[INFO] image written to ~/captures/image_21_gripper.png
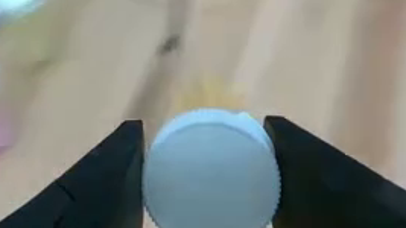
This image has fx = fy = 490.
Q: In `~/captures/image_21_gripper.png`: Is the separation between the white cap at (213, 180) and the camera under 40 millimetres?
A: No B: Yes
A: A
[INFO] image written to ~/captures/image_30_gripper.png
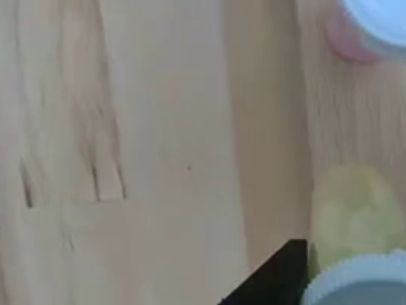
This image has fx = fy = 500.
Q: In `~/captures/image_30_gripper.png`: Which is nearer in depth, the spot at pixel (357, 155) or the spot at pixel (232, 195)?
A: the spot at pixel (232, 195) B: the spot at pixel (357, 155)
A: B
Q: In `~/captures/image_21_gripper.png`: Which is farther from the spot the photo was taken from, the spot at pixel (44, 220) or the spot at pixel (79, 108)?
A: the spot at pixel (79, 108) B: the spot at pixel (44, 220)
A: A
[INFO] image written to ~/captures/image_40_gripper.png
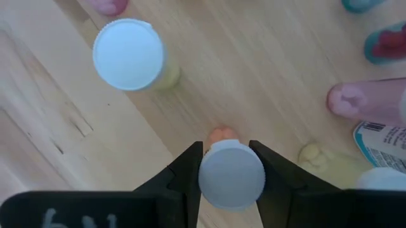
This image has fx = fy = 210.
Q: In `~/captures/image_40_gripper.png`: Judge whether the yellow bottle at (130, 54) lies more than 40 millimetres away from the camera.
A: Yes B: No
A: A
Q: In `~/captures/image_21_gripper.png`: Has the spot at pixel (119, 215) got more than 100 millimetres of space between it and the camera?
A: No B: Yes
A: A
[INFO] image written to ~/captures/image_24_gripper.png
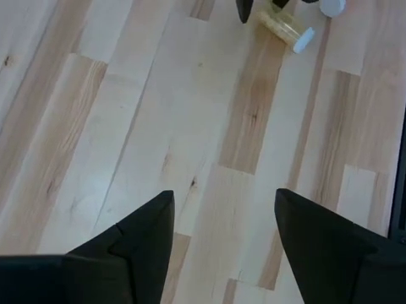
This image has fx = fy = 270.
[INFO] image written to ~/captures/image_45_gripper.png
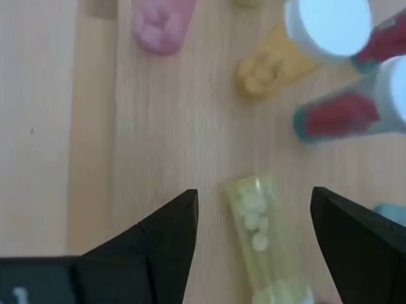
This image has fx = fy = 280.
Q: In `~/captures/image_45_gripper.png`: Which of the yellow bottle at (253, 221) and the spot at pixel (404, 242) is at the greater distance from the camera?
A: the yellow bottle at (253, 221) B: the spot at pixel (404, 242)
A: A
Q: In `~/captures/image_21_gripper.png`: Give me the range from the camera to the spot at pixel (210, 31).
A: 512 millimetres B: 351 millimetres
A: B
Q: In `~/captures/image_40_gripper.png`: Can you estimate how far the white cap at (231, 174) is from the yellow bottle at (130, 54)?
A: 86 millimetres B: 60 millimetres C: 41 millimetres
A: B
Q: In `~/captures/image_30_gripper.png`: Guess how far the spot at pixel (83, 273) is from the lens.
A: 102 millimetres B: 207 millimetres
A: B
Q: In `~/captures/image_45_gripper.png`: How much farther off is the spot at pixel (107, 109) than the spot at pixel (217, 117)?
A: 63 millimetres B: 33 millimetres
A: B
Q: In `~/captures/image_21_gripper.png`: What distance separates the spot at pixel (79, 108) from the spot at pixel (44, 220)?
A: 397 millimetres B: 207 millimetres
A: B
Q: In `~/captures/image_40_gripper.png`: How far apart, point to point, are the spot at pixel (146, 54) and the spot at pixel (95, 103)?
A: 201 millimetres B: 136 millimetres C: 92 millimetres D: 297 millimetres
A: B
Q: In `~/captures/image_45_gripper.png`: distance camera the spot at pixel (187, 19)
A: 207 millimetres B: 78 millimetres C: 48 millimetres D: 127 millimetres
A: D
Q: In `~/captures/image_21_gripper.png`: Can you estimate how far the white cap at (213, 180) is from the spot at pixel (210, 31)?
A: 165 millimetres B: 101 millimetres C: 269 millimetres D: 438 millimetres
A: C
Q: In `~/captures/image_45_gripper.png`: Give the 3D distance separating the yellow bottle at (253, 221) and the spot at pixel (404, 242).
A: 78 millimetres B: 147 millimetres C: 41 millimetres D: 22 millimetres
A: A
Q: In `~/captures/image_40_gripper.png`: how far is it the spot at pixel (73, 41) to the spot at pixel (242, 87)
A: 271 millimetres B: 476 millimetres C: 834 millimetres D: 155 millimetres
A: D
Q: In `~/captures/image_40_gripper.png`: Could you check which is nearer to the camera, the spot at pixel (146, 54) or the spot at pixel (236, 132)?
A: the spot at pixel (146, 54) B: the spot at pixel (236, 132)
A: A
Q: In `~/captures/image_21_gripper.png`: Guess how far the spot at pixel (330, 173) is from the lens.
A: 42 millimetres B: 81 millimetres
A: B
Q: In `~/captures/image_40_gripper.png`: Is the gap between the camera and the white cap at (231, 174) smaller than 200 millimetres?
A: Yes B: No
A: A
